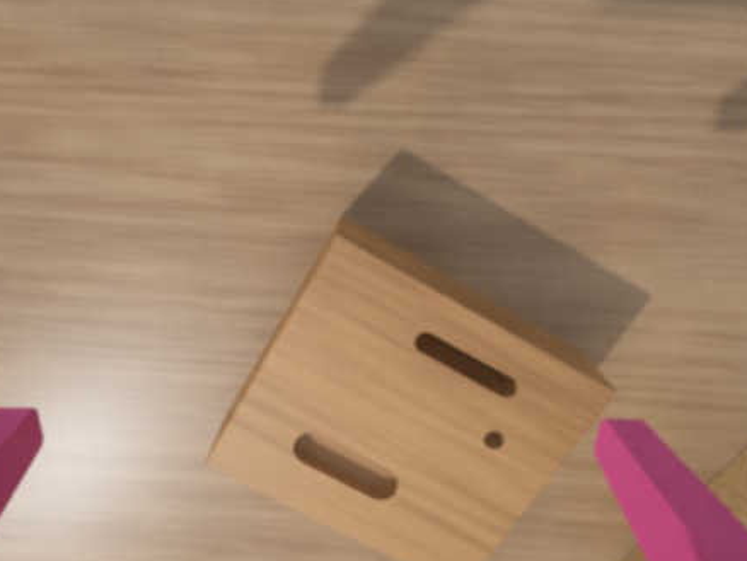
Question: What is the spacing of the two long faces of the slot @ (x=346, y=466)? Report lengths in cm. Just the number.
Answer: 1

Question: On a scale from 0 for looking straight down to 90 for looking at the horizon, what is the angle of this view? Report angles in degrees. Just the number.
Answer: 16

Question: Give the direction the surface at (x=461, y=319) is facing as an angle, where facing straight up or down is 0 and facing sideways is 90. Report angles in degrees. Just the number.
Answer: 0

